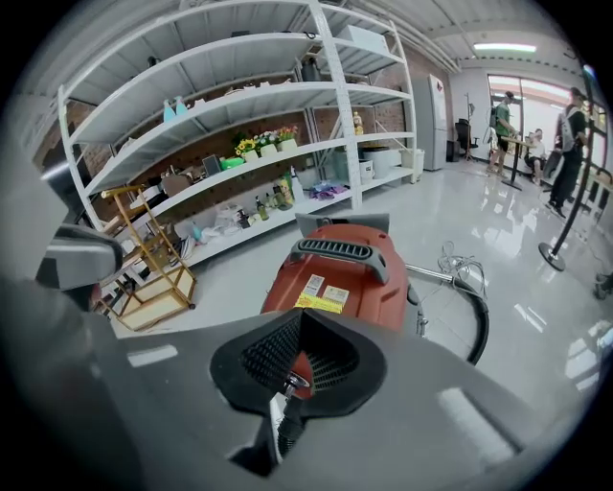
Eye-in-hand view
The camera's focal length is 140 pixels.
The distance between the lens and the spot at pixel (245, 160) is 36.5 inches.
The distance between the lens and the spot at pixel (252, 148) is 35.6 inches.
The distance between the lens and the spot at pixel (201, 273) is 37.9 inches.
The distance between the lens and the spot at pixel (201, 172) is 31.4 inches.
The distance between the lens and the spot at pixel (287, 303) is 7.0 inches.
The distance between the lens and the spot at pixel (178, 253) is 32.7 inches.
